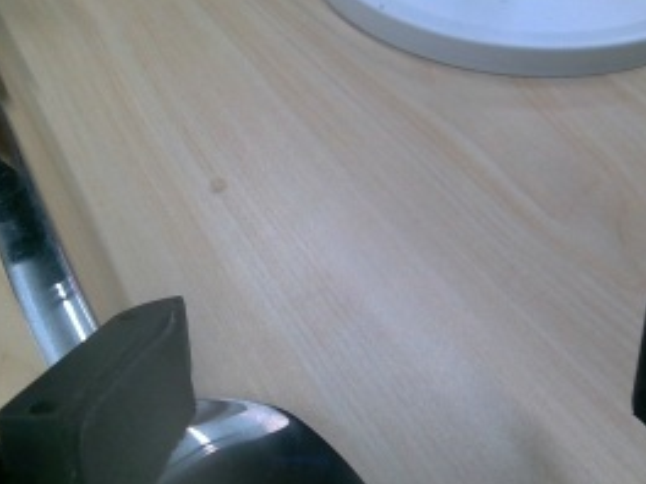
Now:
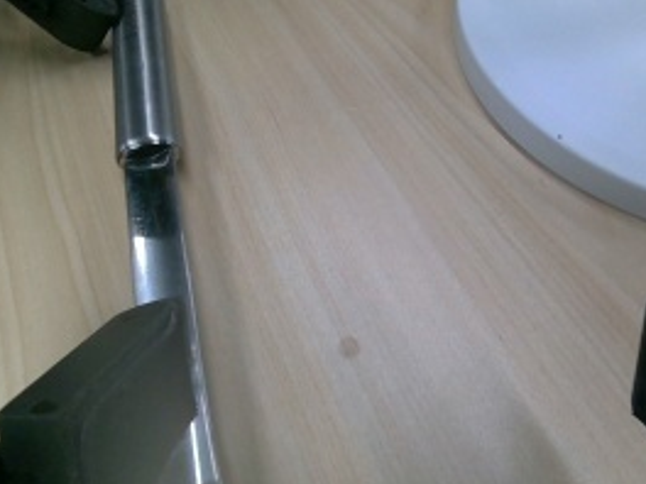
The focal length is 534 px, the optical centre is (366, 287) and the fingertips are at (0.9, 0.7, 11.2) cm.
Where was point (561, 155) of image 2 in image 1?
[387, 23]
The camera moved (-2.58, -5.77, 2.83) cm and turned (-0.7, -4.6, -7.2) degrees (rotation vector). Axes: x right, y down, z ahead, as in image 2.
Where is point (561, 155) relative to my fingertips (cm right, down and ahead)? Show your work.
Same point in image 1: (387, 23)
Lens distortion: small
With the camera's turn undone = (387, 23) rotated by (0.7, 4.6, 7.2) degrees = (464, 20)
Disparity in y = 20 - 155 = -135 px
Pixels from centre = 20 - 287 = -267 px
Depth = (focal length * move down - pixels from centre * move ahead) / disparity = (534 * (-5.77) - (-267) * 2.83) / (-135) = (-3081.18 - (-755.61)) / (-135) = -2325.57 / (-135) = 17.2 cm
Right of the camera = (x - centre x) * depth / focal length = (561 - 366) * 17.2 / 534 = 6.3 cm
Down from the camera = (y - centre y) * depth / focal length = (155 - 287) * 17.2 / 534 = -4.3 cm
From the fingertips = (right, down, depth) - fingertips = (6.3, -4.3, 17.2) - (0.9, 0.7, 11.2) = (5.4, -5.0, 6.0) cm
Would closing now pinch that exact spot? no
